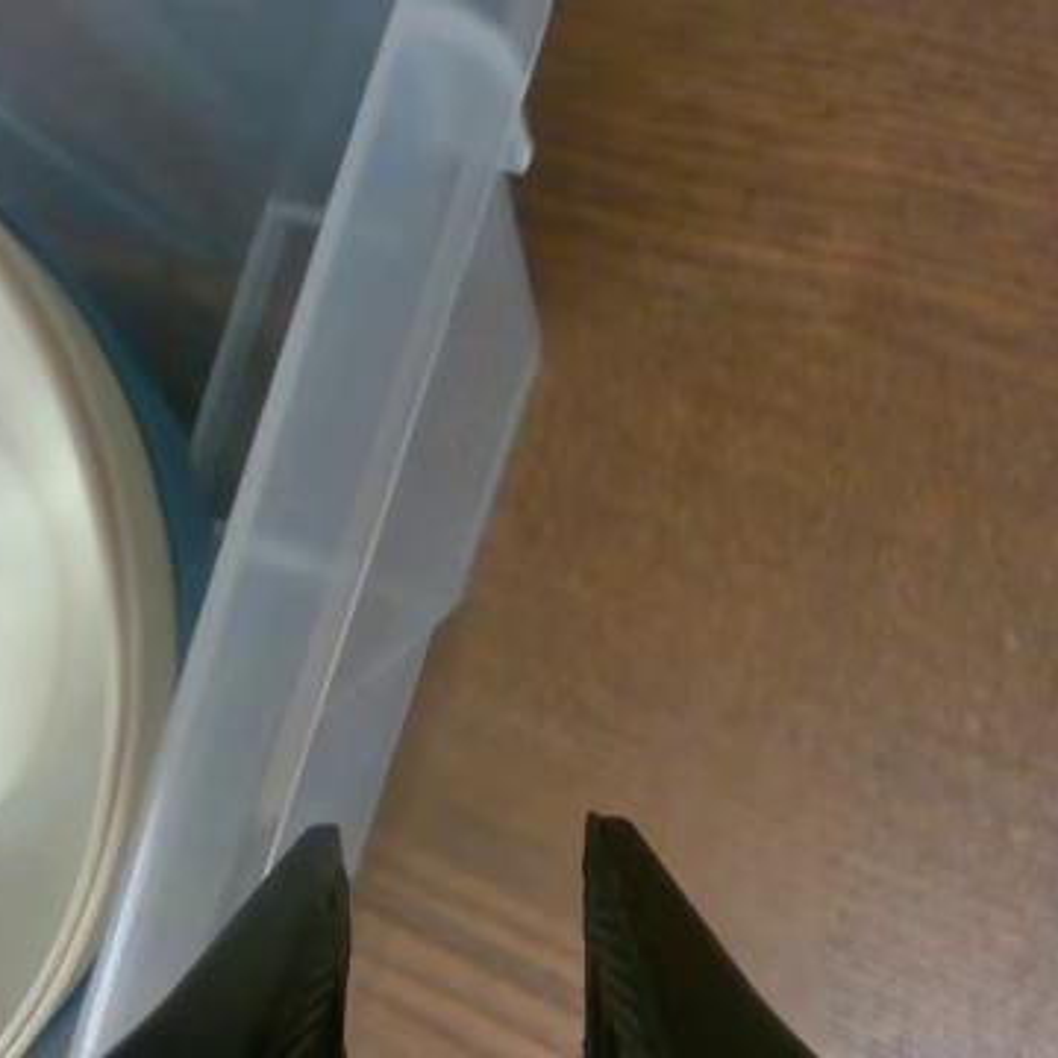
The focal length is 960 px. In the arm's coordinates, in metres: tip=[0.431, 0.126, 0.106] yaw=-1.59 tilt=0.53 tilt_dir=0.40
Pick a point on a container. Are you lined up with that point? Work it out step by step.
Container: pixel (251, 151)
Where the gripper would land: (566, 717)
Gap right in the image ≈ -0.076 m
Gap up in the image ≈ 0.133 m
Image right, in the arm's axes = (cos(yaw), sin(yaw)) = (cos(-1.59), sin(-1.59)) = (-0.019, -1.000)
Image up, in the arm's axes = (-sin(yaw), cos(yaw)) = (1.000, -0.019)
Move = gap right * image right + gap up * image up = -0.076 * (-0.019, -1.000) + 0.133 * (1.000, -0.019) = (0.134, 0.073) m
Goal = tip + move = (0.431, 0.126) + (0.134, 0.073) = (0.565, 0.199) m
Distance to move = sqrt(0.134^2 + 0.073^2) = 0.153 m
Lined up (within 0.02 m)? 0.153 >= 0.02, so no
